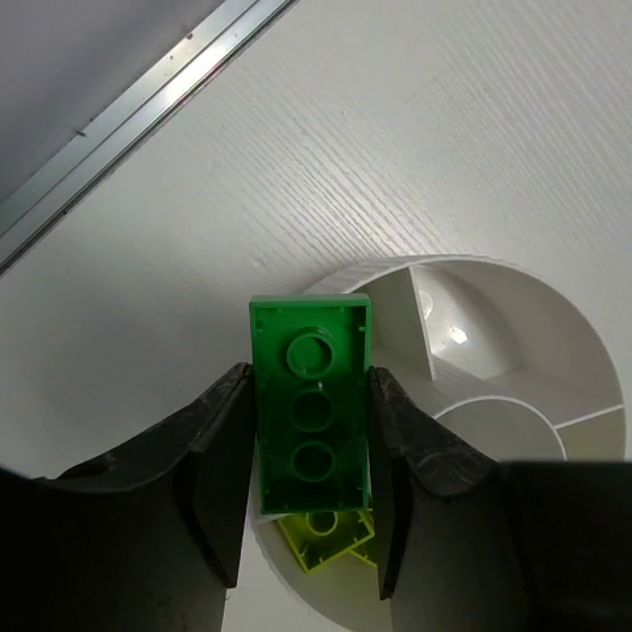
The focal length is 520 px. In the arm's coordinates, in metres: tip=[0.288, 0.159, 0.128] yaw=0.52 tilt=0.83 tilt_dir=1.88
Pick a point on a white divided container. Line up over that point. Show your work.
White divided container: pixel (489, 349)
Spot straight below the gripper: (312, 379)
Offset right in the image ≈ 0.111 m
Offset up in the image ≈ -0.008 m, ignoring height (the point only appears above the landing spot because of the viewpoint)
Image right, in the arm's axes = (cos(yaw), sin(yaw)) = (cos(0.52), sin(0.52)) = (0.868, 0.497)
Image up, in the arm's axes = (-sin(yaw), cos(yaw)) = (-0.497, 0.868)
Move = offset right · image right + offset up · image up = 0.111 · (0.868, 0.497) + (-0.008) · (-0.497, 0.868) = (0.100, 0.048) m
Goal = tip + move = (0.288, 0.159) + (0.100, 0.048) = (0.388, 0.207) m
Length of the move = √(0.100² + 0.048²) = 0.111 m
Lined up before moving (within 0.02 m)? 0.111 ≥ 0.02, so no
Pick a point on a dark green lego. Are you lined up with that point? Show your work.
Dark green lego: pixel (310, 339)
Spot straight below the gripper: (312, 379)
Offset right in the image ≈ -0.002 m
Offset up in the image ≈ 0.012 m
Image right, in the arm's axes = (cos(yaw), sin(yaw)) = (cos(0.52), sin(0.52)) = (0.868, 0.497)
Image up, in the arm's axes = (-sin(yaw), cos(yaw)) = (-0.497, 0.868)
Move = offset right · image right + offset up · image up = -0.002 · (0.868, 0.497) + 0.012 · (-0.497, 0.868) = (-0.008, 0.009) m
Goal = tip + move = (0.288, 0.159) + (-0.008, 0.009) = (0.280, 0.168) m
Length of the move = √((-0.008)² + 0.009²) = 0.012 m
Lined up (within 0.02 m)? 0.012 < 0.02, so yes
